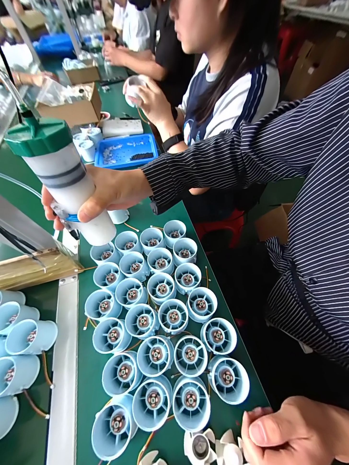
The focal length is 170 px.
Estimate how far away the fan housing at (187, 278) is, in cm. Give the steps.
Opposite edges: (187, 262), (187, 294)
Physical size ≈ 6.6 cm
Apparent size = 294 - 262 = 32 px
Distance from the camera = focal length × physical size / apparent size = 170 × 6.6 / 32 = 35.1 cm
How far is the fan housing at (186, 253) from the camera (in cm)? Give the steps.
Opposite edges: (184, 237), (184, 263)
Physical size ≈ 5.8 cm
Apparent size = 263 - 237 = 26 px
Distance from the camera = focal length × physical size / apparent size = 170 × 5.8 / 26 = 37.9 cm
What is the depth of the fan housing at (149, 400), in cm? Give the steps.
Opposite edges: (157, 376), (147, 432)
Physical size ≈ 8.4 cm
Apparent size = √((157 - 147)² + (432 - 376)²) = 57 px
Distance from the camera = focal length × physical size / apparent size = 170 × 8.4 / 57 = 25.1 cm
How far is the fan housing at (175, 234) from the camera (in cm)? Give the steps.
Opposite edges: (172, 220), (172, 249)
Physical size ≈ 6.9 cm
Apparent size = 249 - 220 = 29 px
Distance from the camera = focal length × physical size / apparent size = 170 × 6.9 / 29 = 40.4 cm
